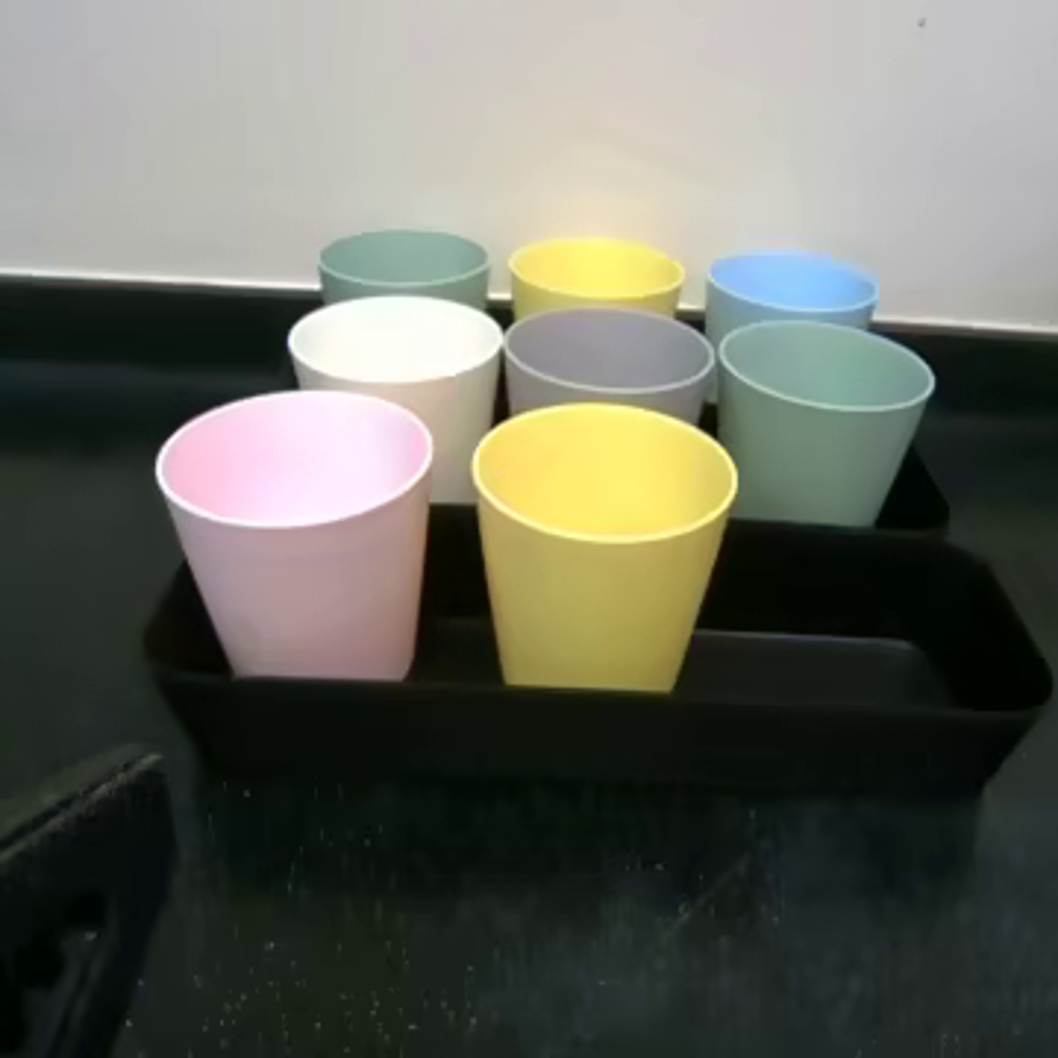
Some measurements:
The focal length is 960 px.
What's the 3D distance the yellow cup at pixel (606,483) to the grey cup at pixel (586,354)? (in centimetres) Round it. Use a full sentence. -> The distance separating the yellow cup at pixel (606,483) and the grey cup at pixel (586,354) is roughly 10 centimetres.
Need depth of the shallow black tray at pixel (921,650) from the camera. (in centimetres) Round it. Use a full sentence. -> The distance between the lens and the shallow black tray at pixel (921,650) is 35 centimetres.
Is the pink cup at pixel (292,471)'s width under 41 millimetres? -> No.
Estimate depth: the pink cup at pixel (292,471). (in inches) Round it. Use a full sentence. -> Seen from the camera, the pink cup at pixel (292,471) lies at a depth of 12 inches.
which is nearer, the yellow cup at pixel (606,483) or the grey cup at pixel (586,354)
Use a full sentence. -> Of the yellow cup at pixel (606,483) and the grey cup at pixel (586,354), the lower depth value goes to the yellow cup.
